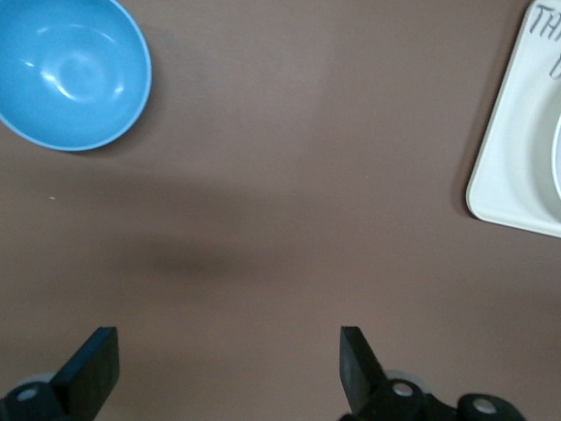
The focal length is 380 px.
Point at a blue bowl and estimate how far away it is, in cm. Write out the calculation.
Position in the image: (63, 61)
Edges: (2, 122), (120, 4)
Size in the image = √((120 − 2)² + (122 − 4)²) = 167 px
Real size ≈ 13.4 cm
Depth = focal length × real size / size in the image = 380 × 13.4 / 167 = 30.5 cm
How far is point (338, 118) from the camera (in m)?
0.400
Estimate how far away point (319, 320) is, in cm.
44.4
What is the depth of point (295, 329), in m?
0.441
